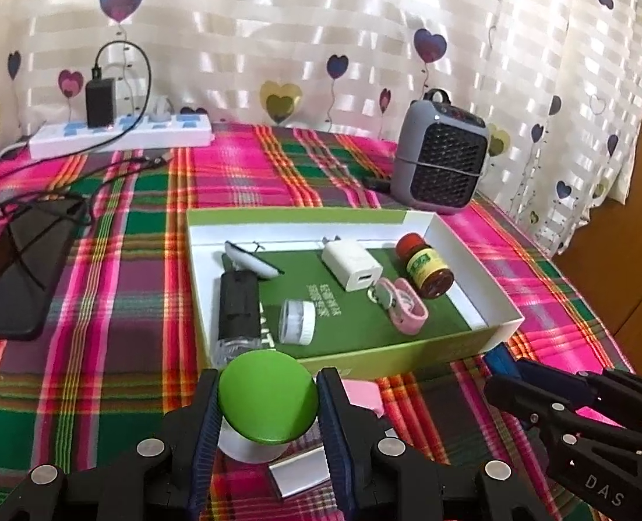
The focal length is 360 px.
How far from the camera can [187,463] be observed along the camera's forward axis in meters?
0.066

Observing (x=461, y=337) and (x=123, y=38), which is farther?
(x=123, y=38)

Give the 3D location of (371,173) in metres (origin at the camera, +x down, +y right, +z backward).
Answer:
(-0.119, 0.072, -0.481)

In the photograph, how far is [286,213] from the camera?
28.8cm

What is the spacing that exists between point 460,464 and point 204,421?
0.569ft

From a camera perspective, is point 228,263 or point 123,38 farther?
point 123,38

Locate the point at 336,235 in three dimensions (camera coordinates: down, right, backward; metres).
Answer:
(-0.022, 0.014, -0.315)

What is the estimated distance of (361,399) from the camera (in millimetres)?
183

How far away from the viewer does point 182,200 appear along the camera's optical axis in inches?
12.83

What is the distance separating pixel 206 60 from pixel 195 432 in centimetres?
53.2

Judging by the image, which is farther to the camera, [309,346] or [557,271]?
[557,271]

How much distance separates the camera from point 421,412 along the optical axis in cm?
20.7

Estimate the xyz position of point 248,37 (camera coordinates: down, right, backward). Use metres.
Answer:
(-0.338, -0.095, -0.458)

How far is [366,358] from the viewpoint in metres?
0.191

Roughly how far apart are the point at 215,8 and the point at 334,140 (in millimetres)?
286

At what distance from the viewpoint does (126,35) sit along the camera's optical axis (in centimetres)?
38.5

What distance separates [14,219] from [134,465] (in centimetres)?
30.3

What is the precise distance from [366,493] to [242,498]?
10.8cm

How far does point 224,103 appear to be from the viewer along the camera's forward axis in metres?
0.518

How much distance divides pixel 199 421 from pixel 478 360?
0.235 metres

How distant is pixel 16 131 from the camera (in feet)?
1.236

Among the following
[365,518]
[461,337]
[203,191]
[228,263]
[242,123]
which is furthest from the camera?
[242,123]

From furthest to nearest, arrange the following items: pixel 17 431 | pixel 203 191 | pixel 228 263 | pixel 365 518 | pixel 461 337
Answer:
pixel 203 191, pixel 228 263, pixel 461 337, pixel 17 431, pixel 365 518
